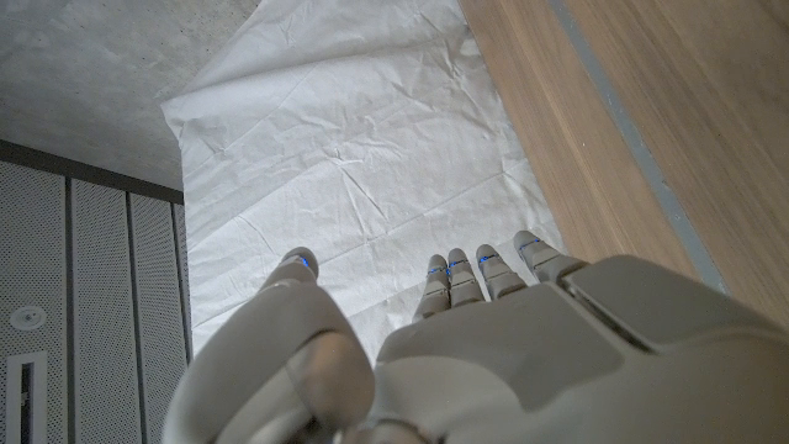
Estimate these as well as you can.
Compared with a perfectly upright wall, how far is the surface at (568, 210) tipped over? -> 90°.
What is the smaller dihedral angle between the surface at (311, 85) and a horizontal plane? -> 81°.
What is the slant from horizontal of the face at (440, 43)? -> 80°.
